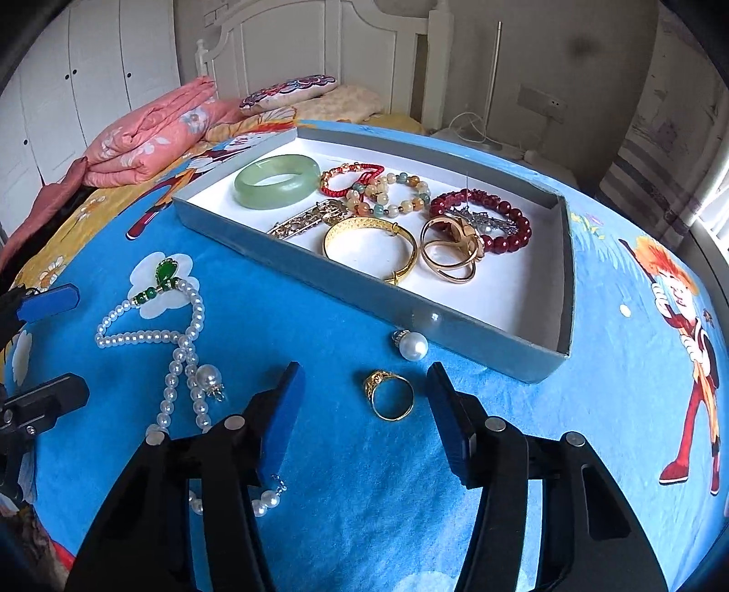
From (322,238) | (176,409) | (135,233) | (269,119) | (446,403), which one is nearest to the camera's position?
(446,403)

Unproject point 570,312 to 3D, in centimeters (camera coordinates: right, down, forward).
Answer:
(10.2, 0.5, 11.4)

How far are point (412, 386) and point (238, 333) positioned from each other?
95 millimetres

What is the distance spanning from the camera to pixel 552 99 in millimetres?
600

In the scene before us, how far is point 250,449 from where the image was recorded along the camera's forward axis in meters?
0.069

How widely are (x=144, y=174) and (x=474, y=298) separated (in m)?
1.071

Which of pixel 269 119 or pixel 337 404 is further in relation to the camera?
pixel 269 119

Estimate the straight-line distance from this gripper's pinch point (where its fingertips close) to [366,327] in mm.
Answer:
28

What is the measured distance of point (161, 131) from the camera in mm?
664

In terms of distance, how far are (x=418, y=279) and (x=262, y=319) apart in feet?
0.306

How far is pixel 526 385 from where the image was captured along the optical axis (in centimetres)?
12.4

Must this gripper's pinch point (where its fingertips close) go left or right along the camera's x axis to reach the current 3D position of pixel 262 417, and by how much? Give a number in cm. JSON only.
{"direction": "left", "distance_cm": 3.5}

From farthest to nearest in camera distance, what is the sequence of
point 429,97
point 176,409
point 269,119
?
point 429,97 > point 269,119 > point 176,409

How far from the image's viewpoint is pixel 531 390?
122 millimetres

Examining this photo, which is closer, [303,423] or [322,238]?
[303,423]

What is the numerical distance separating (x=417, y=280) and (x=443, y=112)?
100.2cm

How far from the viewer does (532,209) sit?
0.680 feet

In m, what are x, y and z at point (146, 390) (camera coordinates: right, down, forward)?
(-0.124, 0.050, 0.117)

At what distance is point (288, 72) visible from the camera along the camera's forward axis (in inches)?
37.49

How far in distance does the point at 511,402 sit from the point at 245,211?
23.1 cm

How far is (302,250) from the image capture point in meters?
0.136

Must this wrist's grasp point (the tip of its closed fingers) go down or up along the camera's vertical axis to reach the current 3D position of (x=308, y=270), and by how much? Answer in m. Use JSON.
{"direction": "up", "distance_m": 0.053}

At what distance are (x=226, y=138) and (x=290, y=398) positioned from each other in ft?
3.479

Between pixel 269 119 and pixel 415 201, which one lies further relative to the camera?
pixel 269 119

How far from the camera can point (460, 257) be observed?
0.176 meters

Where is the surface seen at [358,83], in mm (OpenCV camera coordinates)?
(-33, -877, 880)

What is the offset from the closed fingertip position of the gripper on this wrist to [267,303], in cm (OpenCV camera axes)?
(-5.8, -3.5, 2.6)
